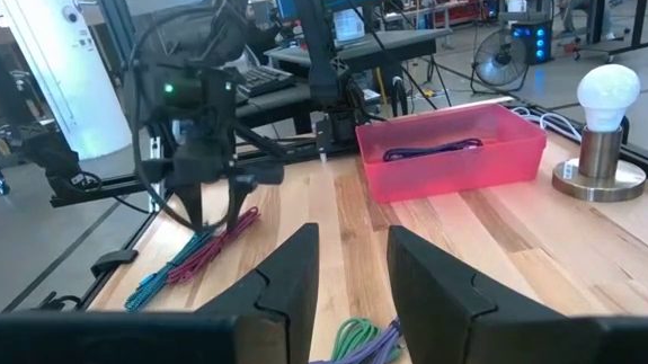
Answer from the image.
<question>Report the depth value at the spot at <165, 79>. Round it.</question>
<answer>0.39 meters</answer>
<question>How far is the spot at <184, 10> from where the picture was taken? Round it.</question>
<answer>0.43 meters</answer>
<question>need distance the spot at <165, 79> to the spot at <585, 266>
Round it.</question>
<answer>0.46 meters</answer>
